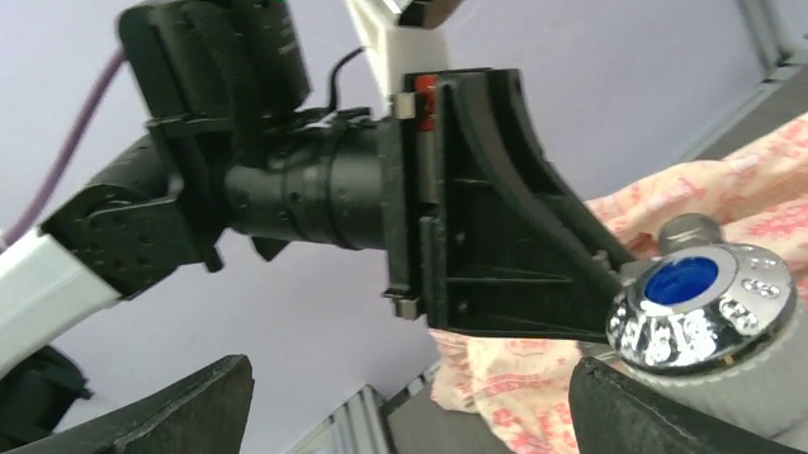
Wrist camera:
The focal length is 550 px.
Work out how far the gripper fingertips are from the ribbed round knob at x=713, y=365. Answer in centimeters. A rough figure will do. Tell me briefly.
The distance from the fingertips to the ribbed round knob at x=713, y=365 is 8 centimeters.
